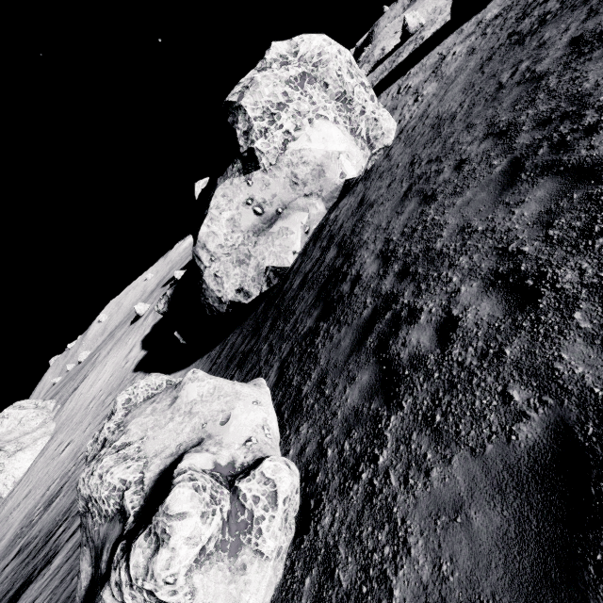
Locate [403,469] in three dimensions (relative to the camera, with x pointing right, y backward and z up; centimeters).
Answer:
(117, -345, -192)

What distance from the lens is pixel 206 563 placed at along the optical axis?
3209 millimetres

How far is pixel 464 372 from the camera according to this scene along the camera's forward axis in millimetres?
3703

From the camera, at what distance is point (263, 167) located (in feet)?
45.4

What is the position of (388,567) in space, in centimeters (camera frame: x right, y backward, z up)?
(83, -287, -253)

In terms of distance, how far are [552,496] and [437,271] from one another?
390cm

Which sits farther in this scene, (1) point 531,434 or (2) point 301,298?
(2) point 301,298

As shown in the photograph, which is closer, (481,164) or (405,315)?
(405,315)

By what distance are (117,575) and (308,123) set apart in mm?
15197

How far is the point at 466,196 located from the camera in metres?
6.64

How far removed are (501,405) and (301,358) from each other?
5204 mm

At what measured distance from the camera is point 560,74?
7.10 meters

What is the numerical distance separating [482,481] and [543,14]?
16840mm

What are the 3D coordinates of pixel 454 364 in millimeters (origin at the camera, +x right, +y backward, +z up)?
(1980, -3898, -810)

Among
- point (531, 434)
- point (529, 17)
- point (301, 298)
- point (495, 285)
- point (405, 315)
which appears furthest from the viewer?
point (529, 17)

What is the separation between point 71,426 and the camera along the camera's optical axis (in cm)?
3409

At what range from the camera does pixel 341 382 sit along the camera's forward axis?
222 inches

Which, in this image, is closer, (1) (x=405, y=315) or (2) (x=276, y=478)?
(2) (x=276, y=478)

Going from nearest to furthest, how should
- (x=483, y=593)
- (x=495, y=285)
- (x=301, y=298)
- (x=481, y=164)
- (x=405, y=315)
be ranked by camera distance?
(x=483, y=593)
(x=495, y=285)
(x=405, y=315)
(x=481, y=164)
(x=301, y=298)

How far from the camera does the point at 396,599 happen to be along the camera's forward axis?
8.67ft

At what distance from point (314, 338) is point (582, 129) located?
258 inches

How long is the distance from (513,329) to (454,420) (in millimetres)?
1300

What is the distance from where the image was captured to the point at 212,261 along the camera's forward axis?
51.2 ft
